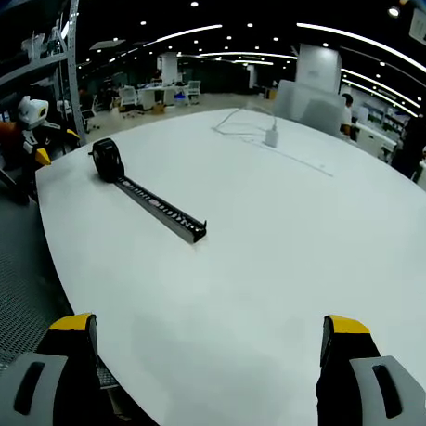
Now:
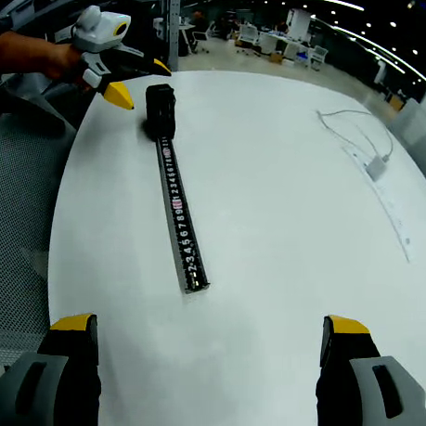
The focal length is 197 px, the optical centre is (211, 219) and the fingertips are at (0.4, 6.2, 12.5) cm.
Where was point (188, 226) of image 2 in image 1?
[171, 208]
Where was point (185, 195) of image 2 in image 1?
[156, 196]
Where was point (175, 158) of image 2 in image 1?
[135, 183]
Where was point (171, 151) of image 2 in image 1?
[129, 181]
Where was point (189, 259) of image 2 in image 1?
[183, 221]
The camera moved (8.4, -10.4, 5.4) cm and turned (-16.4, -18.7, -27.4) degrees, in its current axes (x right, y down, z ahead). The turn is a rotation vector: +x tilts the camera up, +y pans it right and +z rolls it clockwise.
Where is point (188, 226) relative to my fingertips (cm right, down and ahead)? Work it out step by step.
In image 1: (171, 208)
Lens distortion: small
Without the rotation = (171, 208) rotated by (16.4, 18.7, 27.4) degrees = (258, 148)
Shift in y = 148 − 226 = -78 px
Pixels from centre = 148 − 219 = -71 px
Depth = (focal length × move down − pixels from centre × move ahead) / shift = (197 × (-10.4) − (-71) × 5.4) / (-78) = (-2048.8 − (-383.4)) / (-78) = -1665.4 / (-78) = 21.4 cm
Right of the camera = (x − centre x) × depth / focal length = (188 − 211) × 21.4 / 197 = -2.5 cm
Down from the camera = (y − centre y) × depth / focal length = (226 − 219) × 21.4 / 197 = 0.8 cm
Offset = (right, down, depth) − fingertips = (-2.5, 0.8, 21.4) − (0.4, 6.2, 12.5) = (-2.9, -5.4, 8.9) cm
Is that point where the fingertips would close? no
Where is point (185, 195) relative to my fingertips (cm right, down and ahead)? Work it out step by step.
In image 1: (156, 196)
Lens distortion: small
Without the rotation = (156, 196) rotated by (16.4, 18.7, 27.4) degrees = (250, 129)
Shift in y = 129 − 195 = -66 px
Pixels from centre = 129 − 219 = -90 px
Depth = (focal length × move down − pixels from centre × move ahead) / shift = (197 × (-10.4) − (-90) × 5.4) / (-66) = (-2048.8 − (-486)) / (-66) = -1562.8 / (-66) = 23.7 cm
Right of the camera ≈ -3.2 cm
Down from the camera ≈ -3.0 cm
Offset = (right, down, depth) − fingertips = (-3.2, -3.0, 23.7) − (0.4, 6.2, 12.5) = (-3.6, -9.2, 11.2) cm
Is that point where the fingertips would close? no
